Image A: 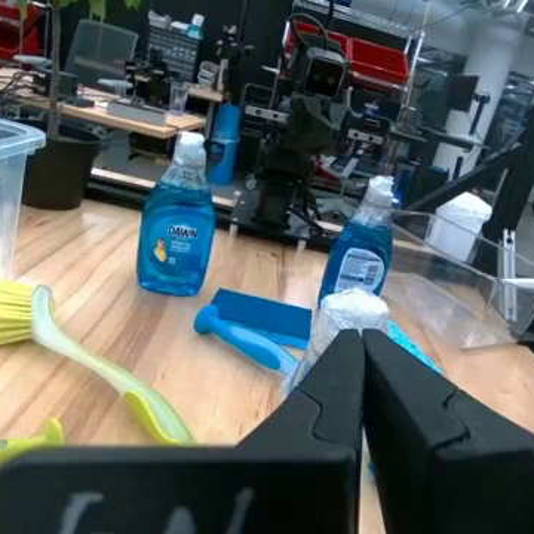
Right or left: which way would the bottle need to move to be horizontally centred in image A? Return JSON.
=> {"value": "right"}
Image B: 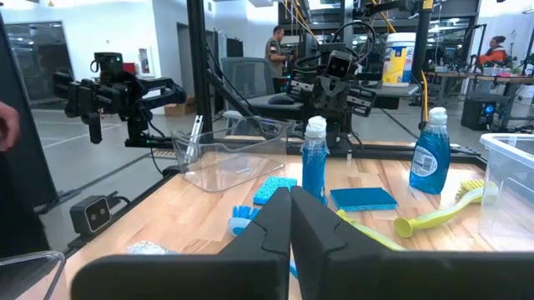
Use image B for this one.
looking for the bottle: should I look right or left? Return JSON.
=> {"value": "right"}
